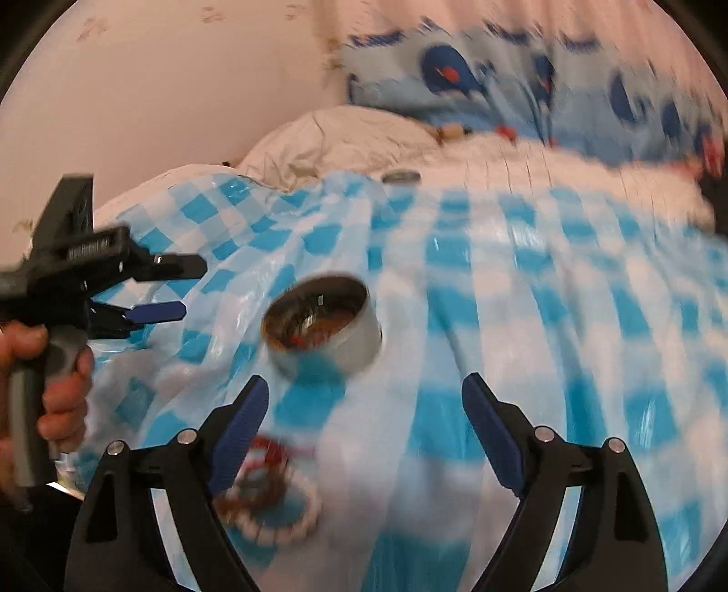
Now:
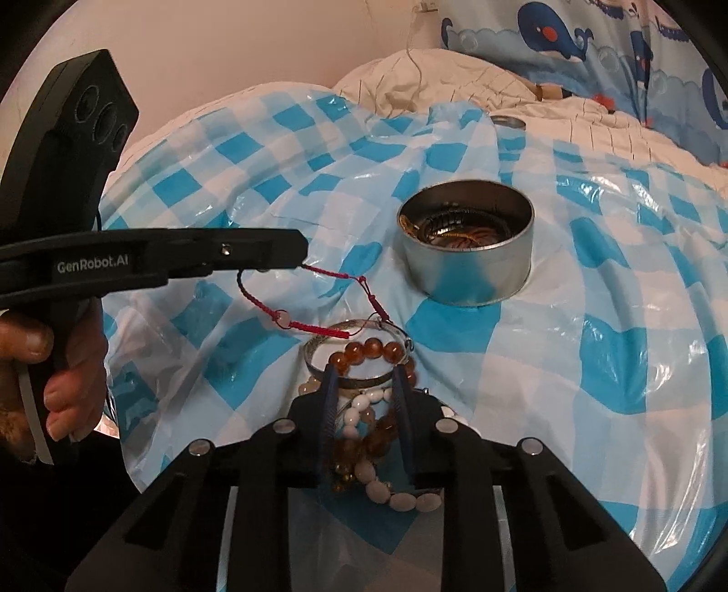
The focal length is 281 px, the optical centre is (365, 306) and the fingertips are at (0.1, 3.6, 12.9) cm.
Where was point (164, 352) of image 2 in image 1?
[113, 435]
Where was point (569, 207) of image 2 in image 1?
[430, 275]
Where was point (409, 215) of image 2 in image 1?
[276, 315]
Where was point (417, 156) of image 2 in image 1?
[295, 247]
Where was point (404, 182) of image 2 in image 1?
[279, 279]
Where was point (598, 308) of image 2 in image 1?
[435, 378]
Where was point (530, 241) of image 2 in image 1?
[374, 326]
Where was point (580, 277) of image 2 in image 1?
[421, 348]
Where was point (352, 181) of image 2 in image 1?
[240, 279]
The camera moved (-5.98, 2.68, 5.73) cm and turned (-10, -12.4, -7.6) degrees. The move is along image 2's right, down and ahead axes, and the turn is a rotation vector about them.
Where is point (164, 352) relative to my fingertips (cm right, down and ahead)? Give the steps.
In image 1: (113, 435)
Lens distortion: too large to triangulate
Estimated depth ≈ 18.8 cm
Right of the camera ≈ -16.9 cm
Down from the camera ≈ 3.9 cm
From the fingertips = (right, down, depth) - fingertips = (-16.9, 3.9, 18.8) - (0.1, 3.6, 12.9) = (-17.0, 0.3, 5.9) cm
Between the fingers? no
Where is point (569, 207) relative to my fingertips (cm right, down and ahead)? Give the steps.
In image 1: (430, 275)
Lens distortion: too large to triangulate
Estimated depth ≈ 20.0 cm
Right of the camera ≈ 19.2 cm
Down from the camera ≈ -9.2 cm
From the fingertips = (right, down, depth) - fingertips = (19.2, -9.2, 20.0) - (0.1, 3.6, 12.9) = (19.1, -12.8, 7.1) cm
Between the fingers? no
